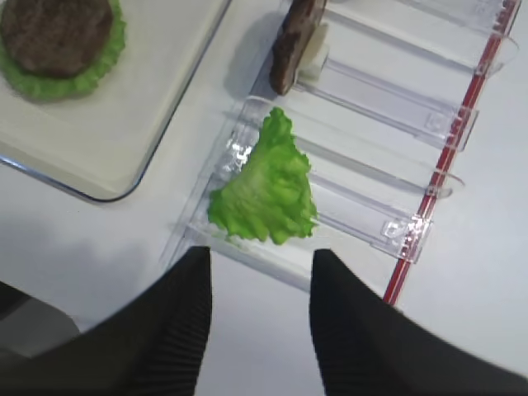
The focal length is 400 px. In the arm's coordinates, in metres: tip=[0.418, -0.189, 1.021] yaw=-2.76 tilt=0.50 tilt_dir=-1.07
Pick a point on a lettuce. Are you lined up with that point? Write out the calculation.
Lettuce: at (266, 183)
Spot straight below the gripper: (278, 246)
Gap right in the picture ~ -0.008 m
Gap up in the picture ~ 0.043 m
Picture right, in the arm's axes = (cos(yaw), sin(yaw)) = (cos(-2.76), sin(-2.76)) = (-0.928, -0.372)
Picture up, in the arm's axes = (-sin(yaw), cos(yaw)) = (0.372, -0.928)
Move = gap right * picture right + gap up * picture up = -0.008 * (-0.928, -0.372) + 0.043 * (0.372, -0.928) = (0.023, -0.037) m
Goal = tip + move = (0.418, -0.189) + (0.023, -0.037) = (0.441, -0.226) m
Distance to move = sqrt(0.023**2 + (-0.037)**2) = 0.044 m
Lined up (within 0.02 m)? 0.044 >= 0.02, so no
